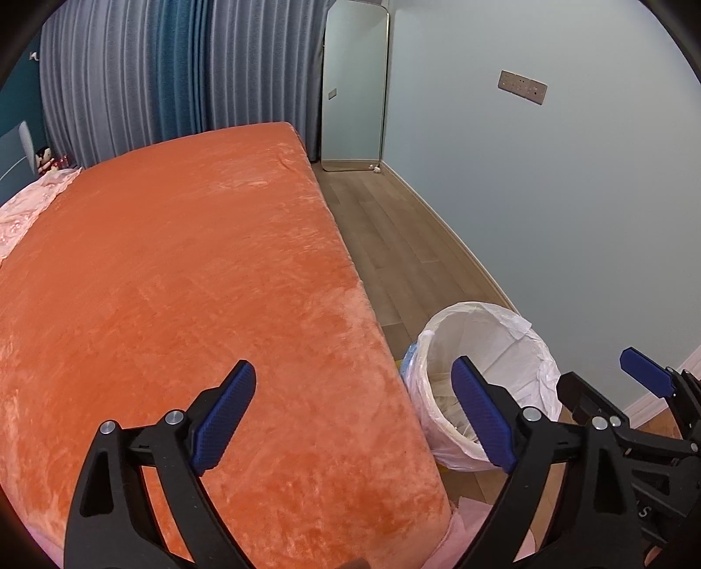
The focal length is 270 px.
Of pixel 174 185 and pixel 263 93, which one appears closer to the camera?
pixel 174 185

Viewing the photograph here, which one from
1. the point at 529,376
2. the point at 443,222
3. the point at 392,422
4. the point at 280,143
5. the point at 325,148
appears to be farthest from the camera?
the point at 325,148

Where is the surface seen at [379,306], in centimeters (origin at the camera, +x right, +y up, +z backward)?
(11.2, -8.6, -106.7)

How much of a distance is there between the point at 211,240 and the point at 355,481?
503 mm

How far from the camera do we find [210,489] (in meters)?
0.207

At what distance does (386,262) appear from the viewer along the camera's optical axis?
125.6cm

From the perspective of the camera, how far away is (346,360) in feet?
1.161

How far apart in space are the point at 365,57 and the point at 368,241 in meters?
1.461

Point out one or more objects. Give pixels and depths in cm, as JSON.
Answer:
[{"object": "orange bed", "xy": [184, 280], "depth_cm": 42.4}]

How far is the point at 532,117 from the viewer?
0.709m

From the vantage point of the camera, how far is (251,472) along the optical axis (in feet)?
0.766

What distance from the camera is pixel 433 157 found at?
1394 mm

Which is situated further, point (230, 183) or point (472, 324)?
point (230, 183)

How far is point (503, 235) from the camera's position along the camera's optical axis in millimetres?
1037

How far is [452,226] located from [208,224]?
1.226m

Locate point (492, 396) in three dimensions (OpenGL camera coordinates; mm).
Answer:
(50, -40, -81)

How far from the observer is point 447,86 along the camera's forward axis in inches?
42.95

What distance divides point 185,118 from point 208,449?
2068 mm
